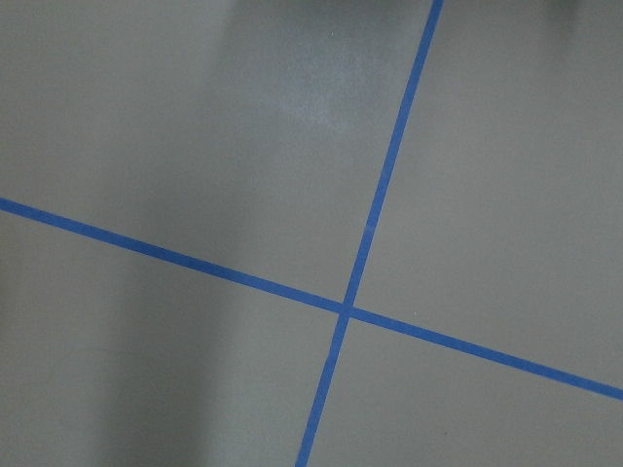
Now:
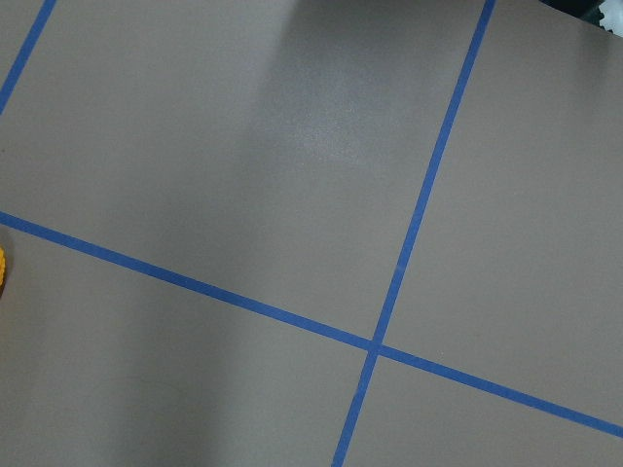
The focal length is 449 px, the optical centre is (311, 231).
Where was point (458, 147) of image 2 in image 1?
[426, 102]
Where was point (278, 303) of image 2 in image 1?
[245, 267]
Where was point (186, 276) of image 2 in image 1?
[147, 243]
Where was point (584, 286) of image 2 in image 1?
[558, 240]
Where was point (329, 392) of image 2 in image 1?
[300, 357]
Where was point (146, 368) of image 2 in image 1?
[108, 339]
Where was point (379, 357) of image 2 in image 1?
[350, 320]
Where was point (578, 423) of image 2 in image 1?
[555, 379]
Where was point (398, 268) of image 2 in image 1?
[368, 227]
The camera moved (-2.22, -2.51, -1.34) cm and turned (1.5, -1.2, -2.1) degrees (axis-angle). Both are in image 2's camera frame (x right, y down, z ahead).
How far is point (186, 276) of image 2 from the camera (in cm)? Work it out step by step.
In image 1: (147, 243)
Lens distortion: small
Without the rotation = (147, 243) rotated by (-1.5, 1.2, 2.1) degrees = (157, 249)
Disparity in x = 157 - 186 = -29 px
Pixels from centre = 157 - 311 = -154 px
Depth = (focal length * move right - pixels from centre * move ahead) / disparity = (449 * (-2.22) - (-154) * (-1.34)) / (-29) = (-996.78 - 206.36) / (-29) = -1203.14 / (-29) = 41.5 cm
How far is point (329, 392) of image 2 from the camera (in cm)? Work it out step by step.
In image 1: (300, 357)
Lens distortion: small
Without the rotation = (300, 357) rotated by (-1.5, 1.2, 2.1) degrees = (304, 369)
Disparity in x = 304 - 329 = -25 px
Pixels from centre = 304 - 311 = -7 px
Depth = (focal length * move right - pixels from centre * move ahead) / disparity = (449 * (-2.22) - (-7) * (-1.34)) / (-25) = (-996.78 - 9.38) / (-25) = -1006.16 / (-25) = 40.2 cm
